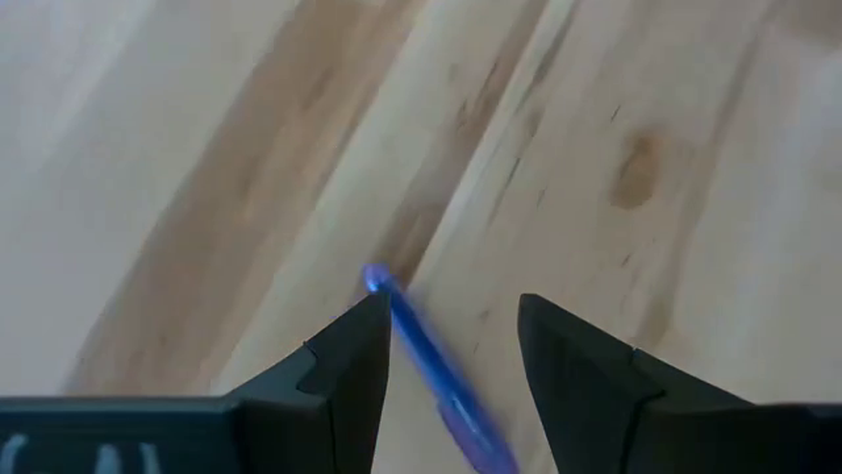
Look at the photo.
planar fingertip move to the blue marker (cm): 0 to the right, 6 down
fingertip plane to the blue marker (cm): 2
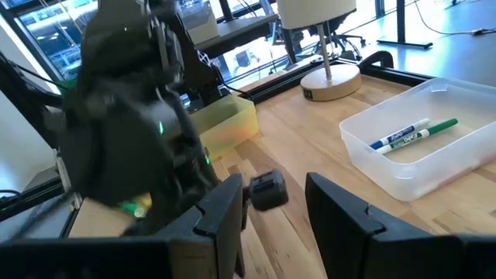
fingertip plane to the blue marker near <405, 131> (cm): 27
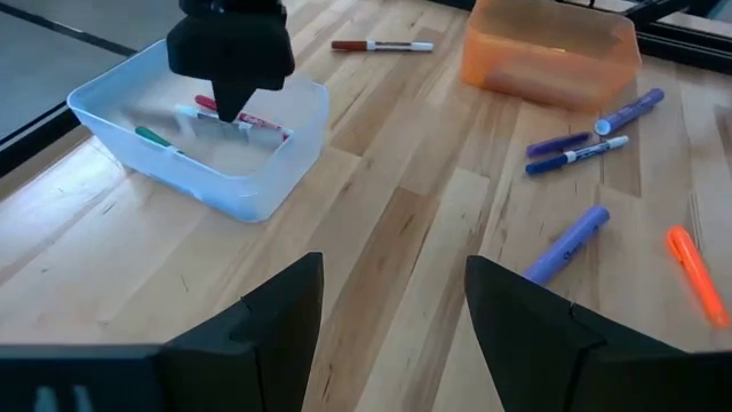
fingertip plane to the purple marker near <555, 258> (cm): 16
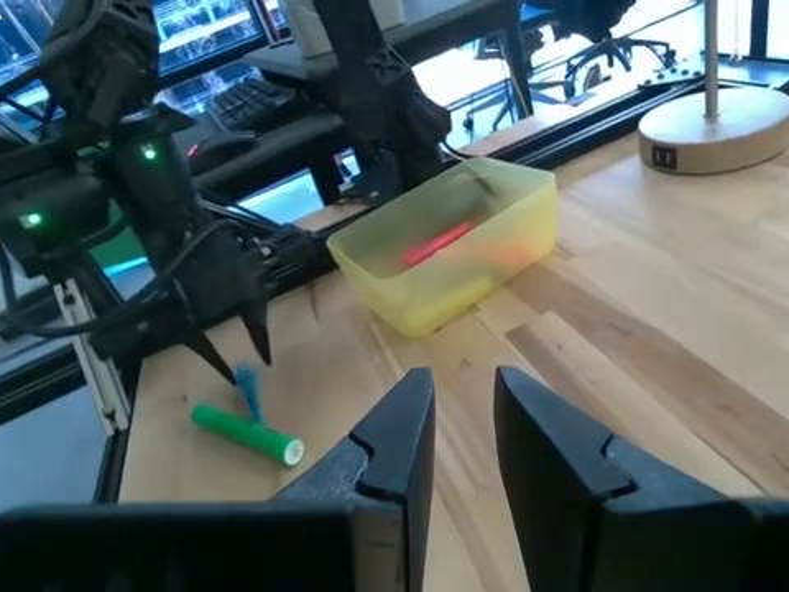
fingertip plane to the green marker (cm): 21
